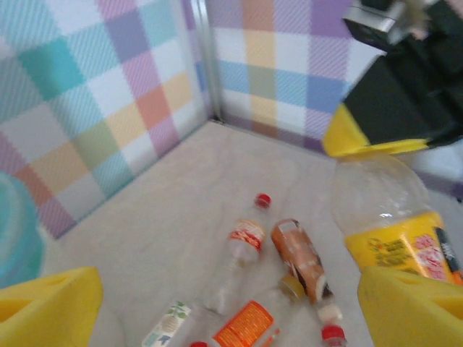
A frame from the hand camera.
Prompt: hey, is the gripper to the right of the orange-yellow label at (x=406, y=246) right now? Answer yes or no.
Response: no

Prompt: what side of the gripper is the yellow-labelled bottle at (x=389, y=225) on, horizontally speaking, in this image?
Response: right

